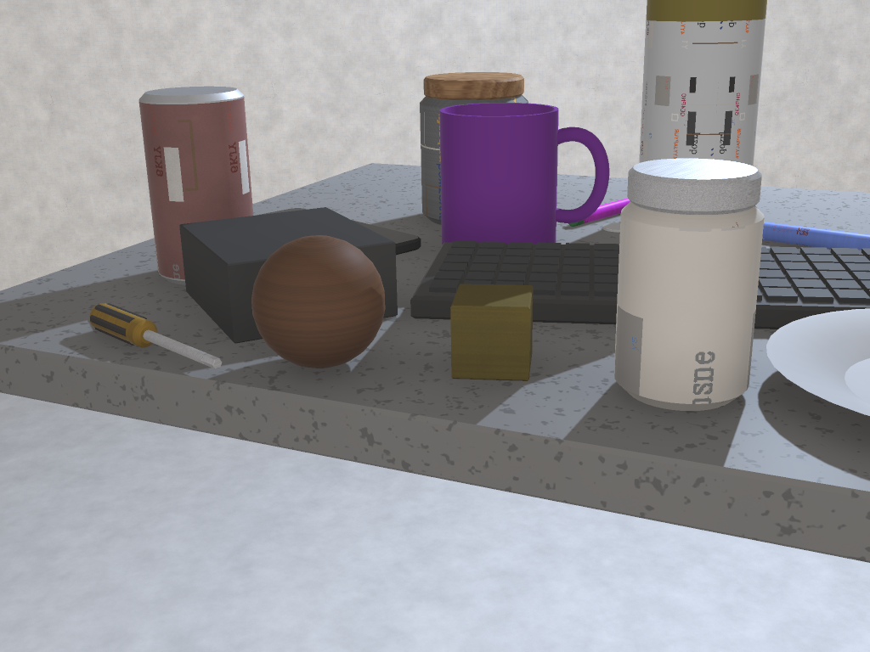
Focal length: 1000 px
Q: What distance separates the jar at pixel (x=688, y=282) from the screwdriver at pixel (x=142, y=333)?
[A] 29 centimeters [B] 20 centimeters [C] 61 centimeters [D] 42 centimeters
A: [A]
Q: What distance separates the ball at pixel (x=318, y=301) from the cube at pixel (x=492, y=332)?
[A] 8 centimeters [B] 31 centimeters [C] 16 centimeters
A: [A]
Q: What distance separates the spot at pixel (x=220, y=241) from the spot at pixel (x=516, y=327)?
[A] 20 centimeters [B] 10 centimeters
A: [A]
Q: What distance separates the spot at pixel (x=757, y=98) from the spot at pixel (x=512, y=397)?
[A] 157 centimeters [B] 41 centimeters [C] 80 centimeters
A: [B]
Q: What distance separates the spot at pixel (x=659, y=152) from the spot at pixel (x=667, y=160)?
[A] 47 centimeters [B] 32 centimeters [C] 22 centimeters
A: [B]
Q: What's the depth of the ball at pixel (x=318, y=301) in this frame?
[A] 27 centimeters [B] 16 centimeters [C] 47 centimeters [D] 9 centimeters
A: [C]
